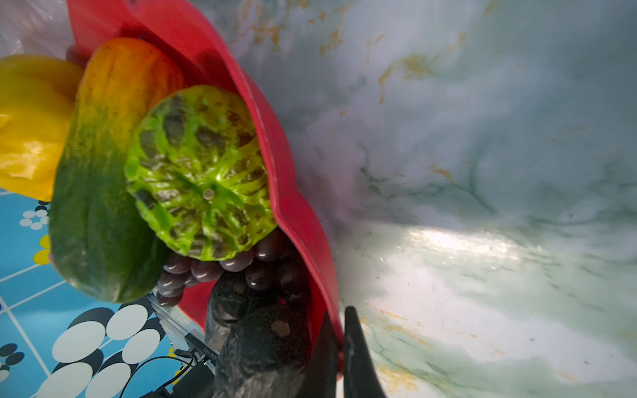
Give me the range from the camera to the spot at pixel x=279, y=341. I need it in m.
0.093 metres

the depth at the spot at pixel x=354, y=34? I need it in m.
0.096 metres

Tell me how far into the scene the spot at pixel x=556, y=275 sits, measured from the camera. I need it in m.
0.088 metres

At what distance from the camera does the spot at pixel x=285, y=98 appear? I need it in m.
0.125 metres

